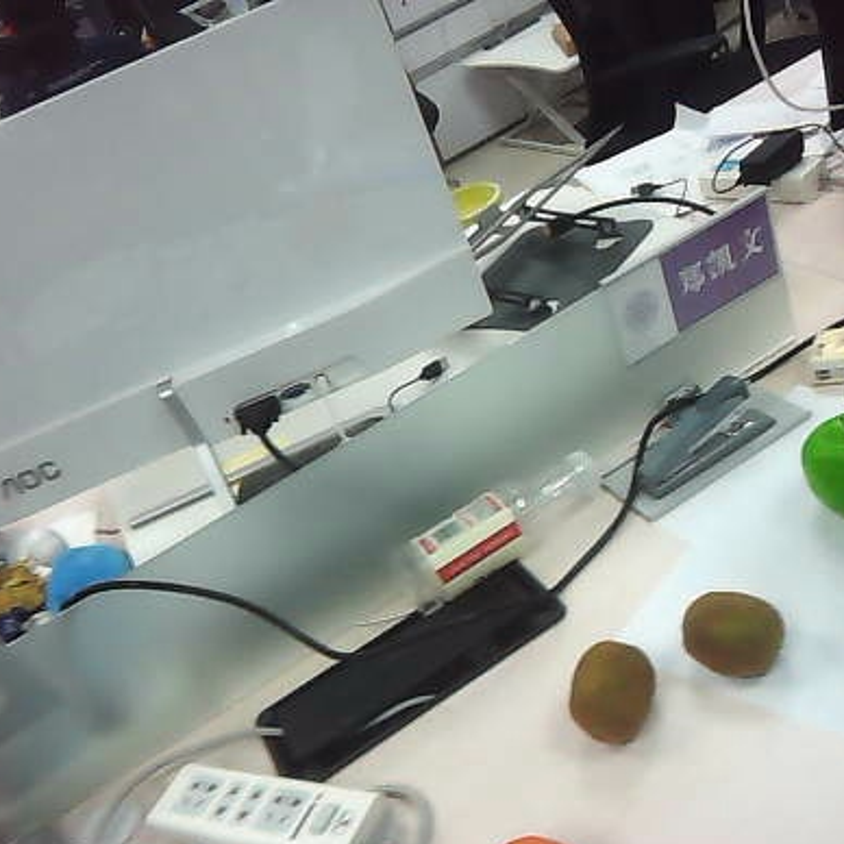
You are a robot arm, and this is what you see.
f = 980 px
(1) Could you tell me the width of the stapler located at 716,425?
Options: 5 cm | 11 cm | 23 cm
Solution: 5 cm
